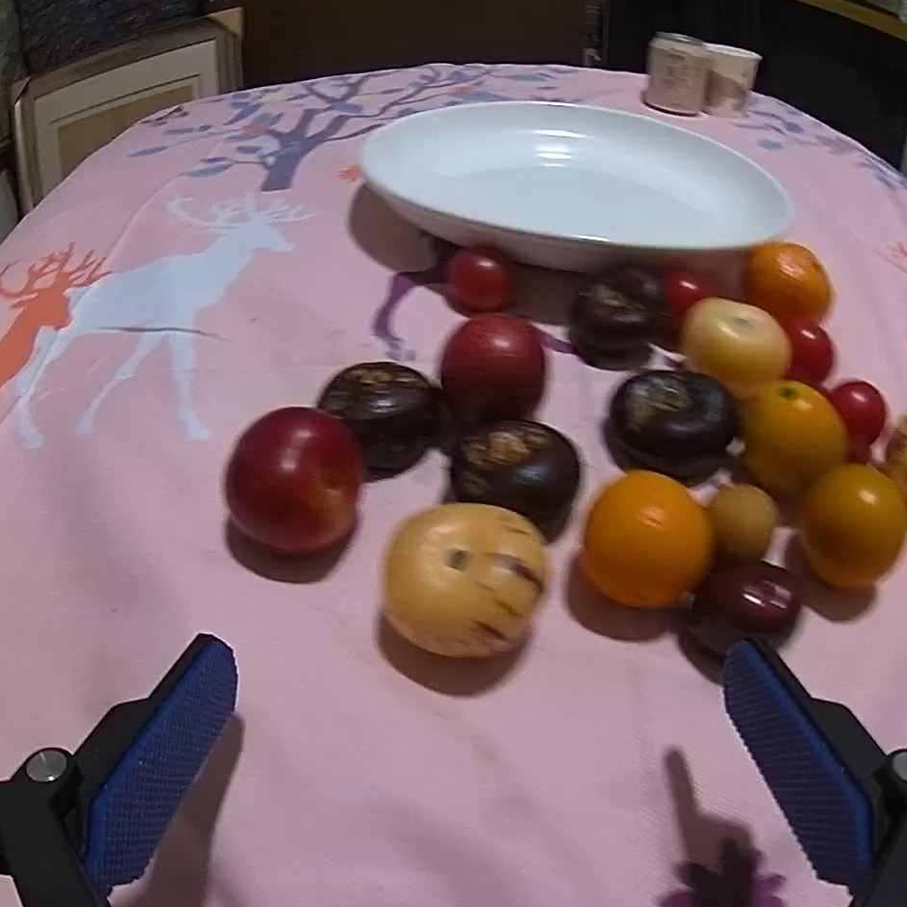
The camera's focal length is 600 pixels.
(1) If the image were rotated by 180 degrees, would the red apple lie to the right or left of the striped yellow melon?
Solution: right
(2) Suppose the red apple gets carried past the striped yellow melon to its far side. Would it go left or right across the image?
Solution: right
